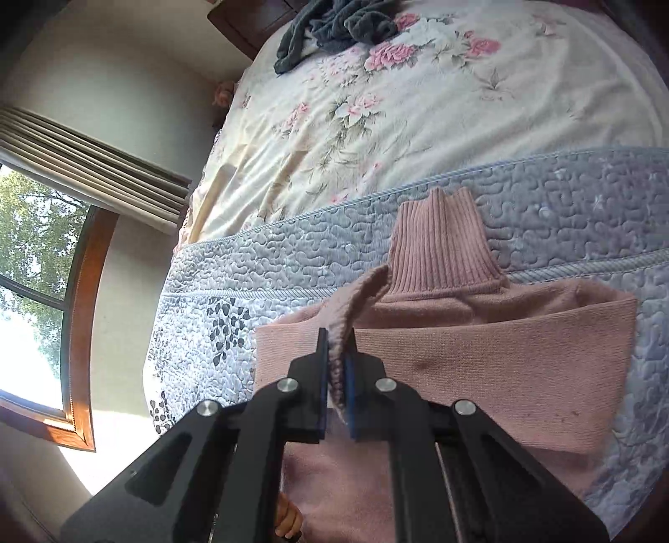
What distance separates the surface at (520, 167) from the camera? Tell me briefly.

Around 25.4 centimetres.

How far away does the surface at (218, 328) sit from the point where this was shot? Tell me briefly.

55.3 centimetres.

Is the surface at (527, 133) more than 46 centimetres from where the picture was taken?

no

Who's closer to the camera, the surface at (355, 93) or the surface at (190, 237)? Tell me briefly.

the surface at (355, 93)

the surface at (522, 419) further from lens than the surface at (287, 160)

no

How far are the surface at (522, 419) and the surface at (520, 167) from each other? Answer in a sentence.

It's about 30.5 centimetres.

